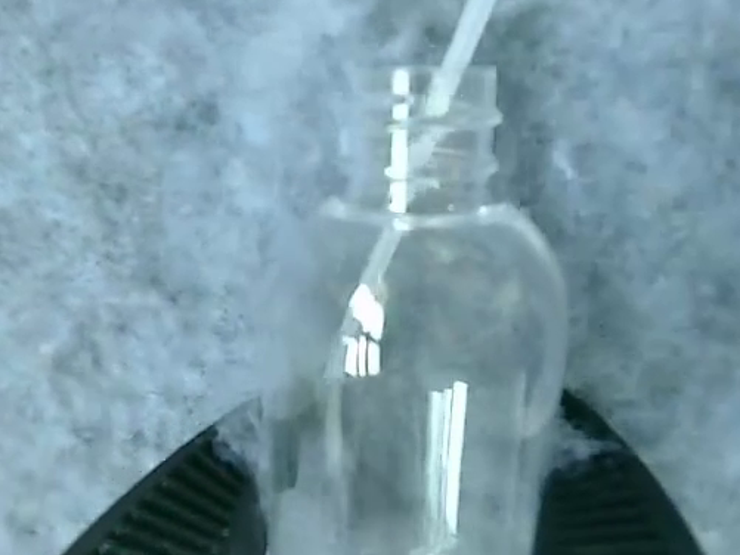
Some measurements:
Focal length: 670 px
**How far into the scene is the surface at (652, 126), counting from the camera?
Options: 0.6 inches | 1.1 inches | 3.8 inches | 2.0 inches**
3.8 inches

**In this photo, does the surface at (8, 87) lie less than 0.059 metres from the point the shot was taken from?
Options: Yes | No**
No

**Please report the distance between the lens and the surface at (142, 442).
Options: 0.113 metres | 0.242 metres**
0.113 metres

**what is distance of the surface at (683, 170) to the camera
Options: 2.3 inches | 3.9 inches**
3.9 inches

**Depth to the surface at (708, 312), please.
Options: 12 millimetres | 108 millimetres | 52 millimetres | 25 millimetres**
108 millimetres

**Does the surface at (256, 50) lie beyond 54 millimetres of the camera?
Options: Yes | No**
Yes

